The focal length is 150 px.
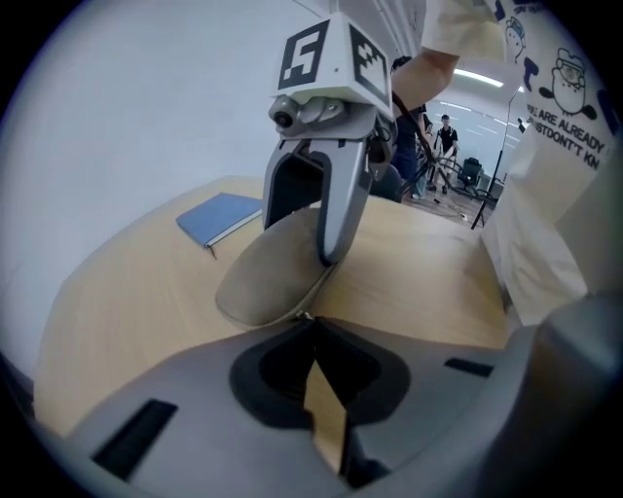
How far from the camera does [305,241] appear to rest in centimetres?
11.3

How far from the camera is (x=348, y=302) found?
0.134 meters

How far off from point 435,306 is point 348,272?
10.0 centimetres

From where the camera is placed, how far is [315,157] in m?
0.108

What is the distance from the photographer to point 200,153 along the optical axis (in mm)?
500

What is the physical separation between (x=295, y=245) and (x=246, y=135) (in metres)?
0.869

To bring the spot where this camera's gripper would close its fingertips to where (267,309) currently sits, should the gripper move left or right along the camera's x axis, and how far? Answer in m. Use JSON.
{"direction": "left", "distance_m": 0.037}

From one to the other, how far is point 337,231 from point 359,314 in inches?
3.15

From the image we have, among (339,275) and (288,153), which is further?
(339,275)

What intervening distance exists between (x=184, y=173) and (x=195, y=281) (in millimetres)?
649

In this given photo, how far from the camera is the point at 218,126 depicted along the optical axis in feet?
1.656

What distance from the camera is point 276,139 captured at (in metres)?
0.769

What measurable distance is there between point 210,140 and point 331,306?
838 mm

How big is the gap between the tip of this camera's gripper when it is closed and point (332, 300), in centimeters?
2.9

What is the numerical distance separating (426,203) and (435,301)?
226.0 centimetres

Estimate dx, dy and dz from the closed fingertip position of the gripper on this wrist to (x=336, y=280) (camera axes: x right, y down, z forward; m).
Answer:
(0.017, -0.019, 0.045)

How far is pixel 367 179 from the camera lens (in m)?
0.102

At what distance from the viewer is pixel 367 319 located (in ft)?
0.388

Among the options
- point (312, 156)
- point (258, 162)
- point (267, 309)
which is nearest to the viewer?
point (267, 309)

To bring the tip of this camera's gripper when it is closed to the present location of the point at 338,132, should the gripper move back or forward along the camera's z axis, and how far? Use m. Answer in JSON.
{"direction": "back", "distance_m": 0.020}

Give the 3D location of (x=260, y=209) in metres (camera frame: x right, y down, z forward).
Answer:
(-0.106, -0.079, 0.281)

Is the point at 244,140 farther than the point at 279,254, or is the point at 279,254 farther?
the point at 244,140

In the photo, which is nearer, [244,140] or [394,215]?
[394,215]

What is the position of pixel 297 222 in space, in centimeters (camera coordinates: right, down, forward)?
(-1.4, -2.3, 12.7)

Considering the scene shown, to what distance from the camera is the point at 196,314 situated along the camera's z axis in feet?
0.410

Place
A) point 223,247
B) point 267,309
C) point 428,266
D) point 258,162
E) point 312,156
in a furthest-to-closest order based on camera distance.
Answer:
point 258,162 > point 223,247 > point 428,266 > point 312,156 > point 267,309

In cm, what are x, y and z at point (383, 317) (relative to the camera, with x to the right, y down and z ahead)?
(6.3, 6.3, 11.8)
